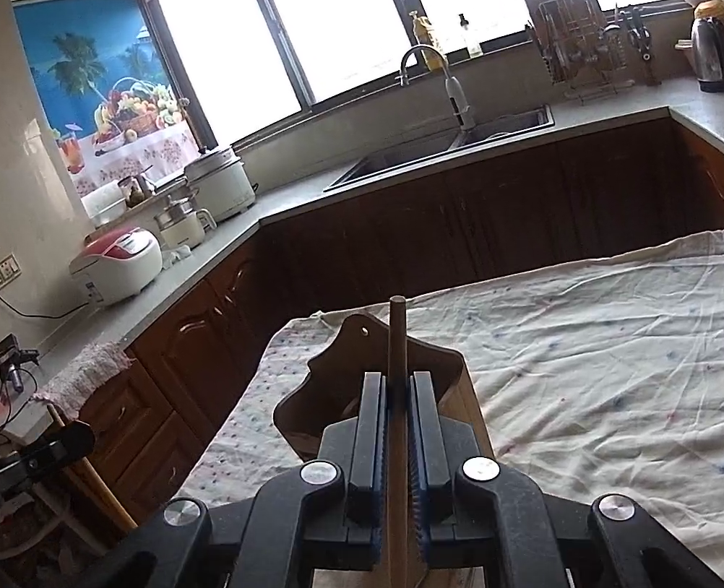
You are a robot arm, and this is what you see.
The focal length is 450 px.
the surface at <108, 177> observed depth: 1.8 m
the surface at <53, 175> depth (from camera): 1.4 m
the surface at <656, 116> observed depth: 0.9 m
